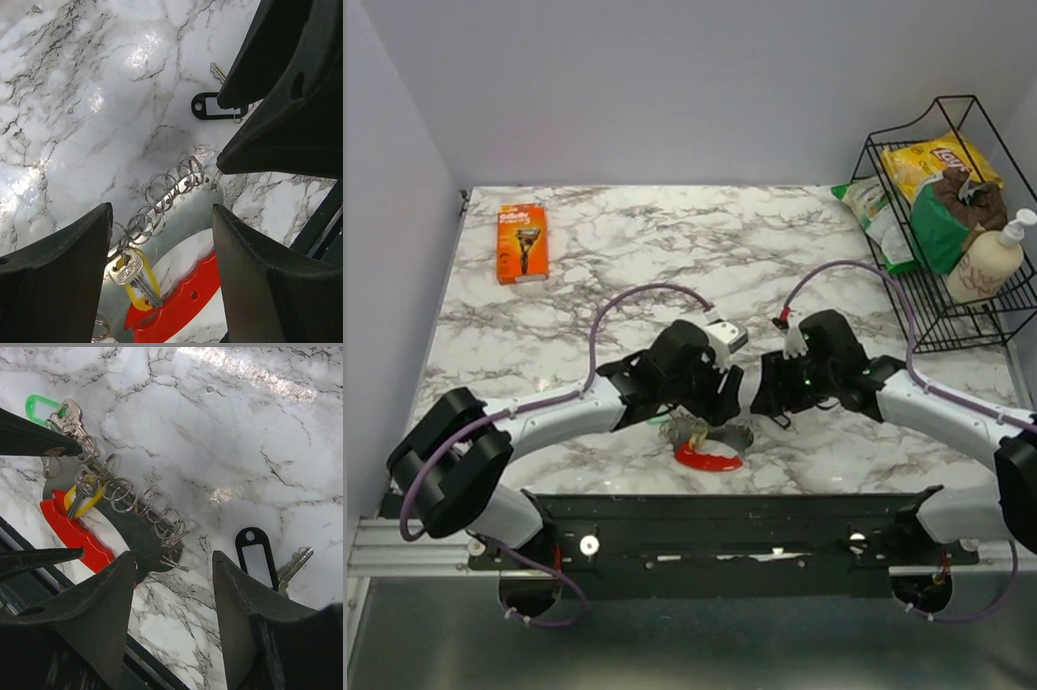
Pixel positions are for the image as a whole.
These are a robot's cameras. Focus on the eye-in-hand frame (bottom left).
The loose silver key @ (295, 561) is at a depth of 17.4 centimetres.
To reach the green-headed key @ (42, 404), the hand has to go left.
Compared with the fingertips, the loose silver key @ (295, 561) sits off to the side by 7.6 centimetres to the right.
